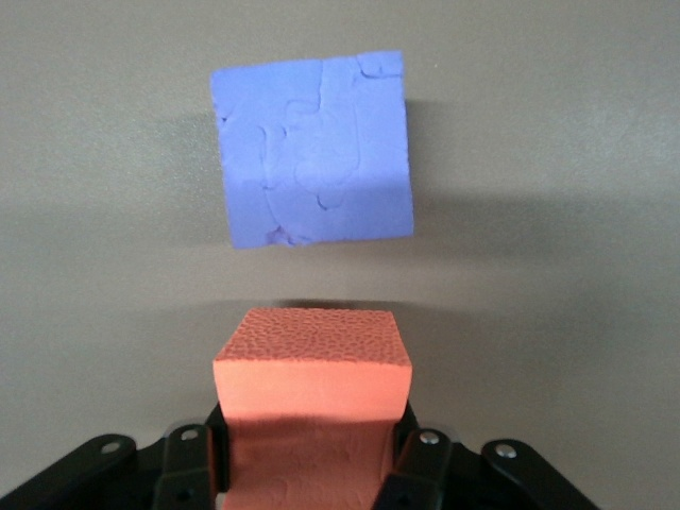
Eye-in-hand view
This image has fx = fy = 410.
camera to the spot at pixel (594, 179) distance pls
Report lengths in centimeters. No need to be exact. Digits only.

19

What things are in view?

A blue block, an orange-red block and black gripper fingers.

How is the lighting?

Uneven, with soft shadows.

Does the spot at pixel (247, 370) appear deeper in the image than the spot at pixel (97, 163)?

nope

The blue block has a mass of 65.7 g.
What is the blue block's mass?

65.7 g

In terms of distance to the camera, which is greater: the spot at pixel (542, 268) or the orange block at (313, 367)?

spot at pixel (542, 268)

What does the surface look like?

It is a plain, smooth grey surface.

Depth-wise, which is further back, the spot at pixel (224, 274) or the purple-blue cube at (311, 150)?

spot at pixel (224, 274)

